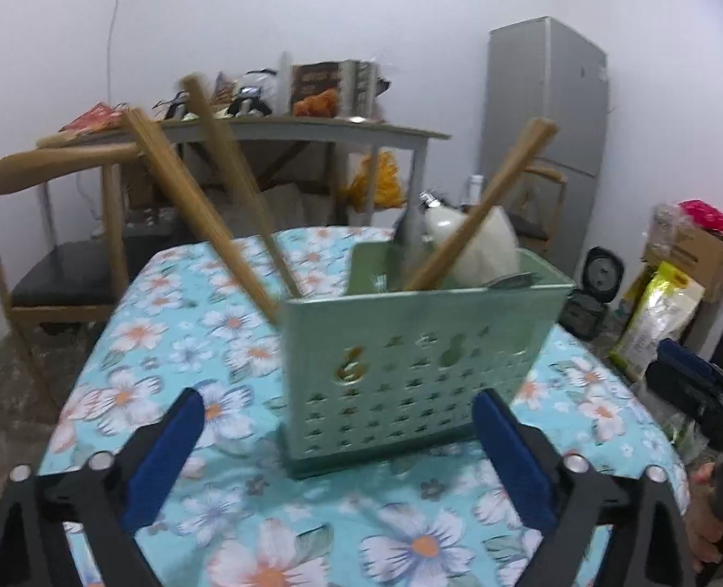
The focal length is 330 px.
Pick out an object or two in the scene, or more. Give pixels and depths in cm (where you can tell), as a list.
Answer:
- floral tablecloth [280,560]: 13.8 cm
- darker utensil handle [408,241]

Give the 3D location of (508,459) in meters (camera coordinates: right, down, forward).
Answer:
(0.047, 0.050, 0.087)

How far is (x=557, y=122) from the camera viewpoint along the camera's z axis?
146.2 cm

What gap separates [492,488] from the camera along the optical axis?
193mm

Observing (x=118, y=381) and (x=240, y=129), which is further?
(x=240, y=129)

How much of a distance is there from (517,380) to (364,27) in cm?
223.0

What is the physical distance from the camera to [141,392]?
22.7cm

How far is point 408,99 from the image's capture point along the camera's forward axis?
187.1 centimetres

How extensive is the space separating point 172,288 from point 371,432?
333 millimetres

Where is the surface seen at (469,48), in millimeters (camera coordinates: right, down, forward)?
(783, -1691, 1763)

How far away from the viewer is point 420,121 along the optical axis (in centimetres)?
194.9

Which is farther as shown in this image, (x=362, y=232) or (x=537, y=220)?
(x=537, y=220)

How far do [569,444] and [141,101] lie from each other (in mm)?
2445

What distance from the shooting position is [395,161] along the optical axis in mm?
1858

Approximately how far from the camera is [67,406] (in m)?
0.192

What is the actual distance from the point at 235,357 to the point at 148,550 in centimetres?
19.9

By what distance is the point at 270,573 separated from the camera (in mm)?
129

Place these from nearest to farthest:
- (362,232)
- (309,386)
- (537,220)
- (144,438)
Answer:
1. (144,438)
2. (309,386)
3. (362,232)
4. (537,220)
